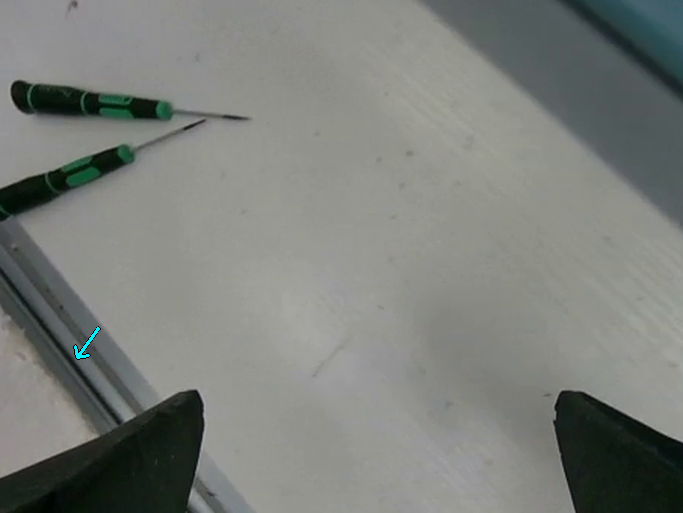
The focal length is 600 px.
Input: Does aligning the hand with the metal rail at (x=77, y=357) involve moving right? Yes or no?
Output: No.
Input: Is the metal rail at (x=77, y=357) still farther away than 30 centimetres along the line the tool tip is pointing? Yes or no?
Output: No.
